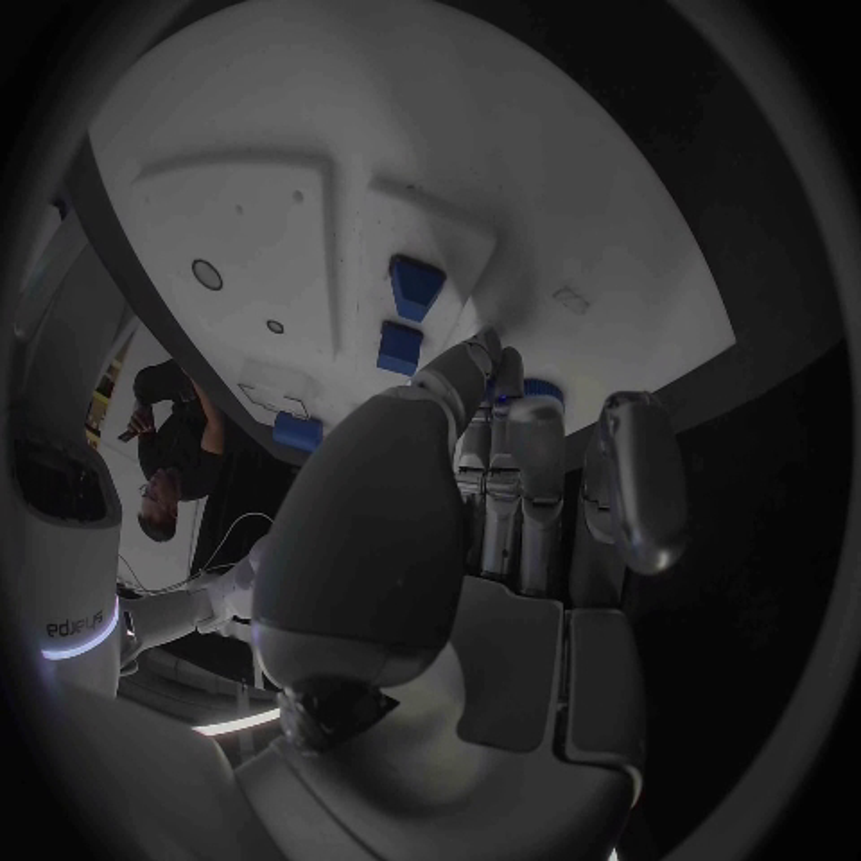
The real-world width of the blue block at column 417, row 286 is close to 18 mm.
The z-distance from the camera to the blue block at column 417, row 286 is 91 mm.
